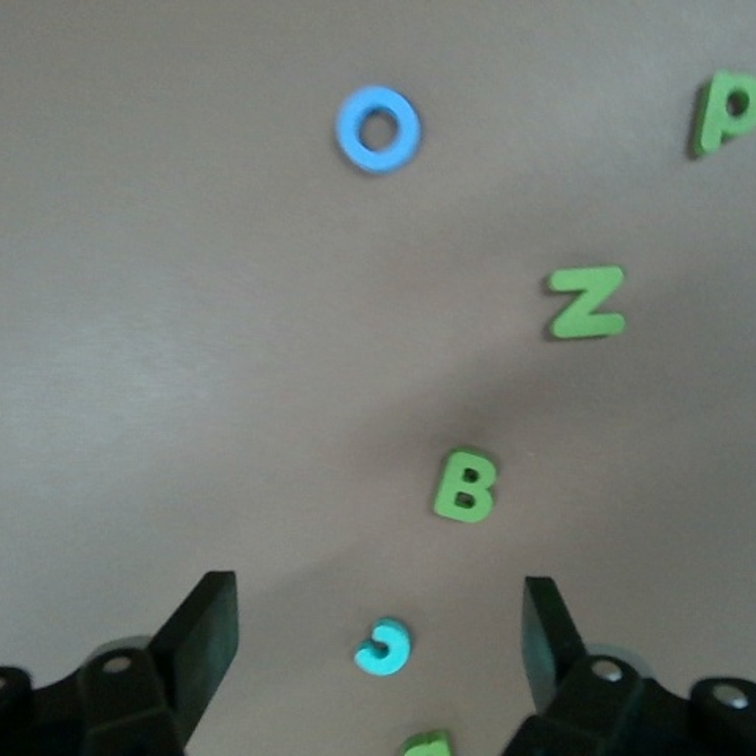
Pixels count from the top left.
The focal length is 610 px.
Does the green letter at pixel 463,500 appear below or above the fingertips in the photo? In the photo, the green letter at pixel 463,500 is above the fingertips.
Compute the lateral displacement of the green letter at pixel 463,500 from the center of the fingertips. My estimate is 3.2 centimeters right.
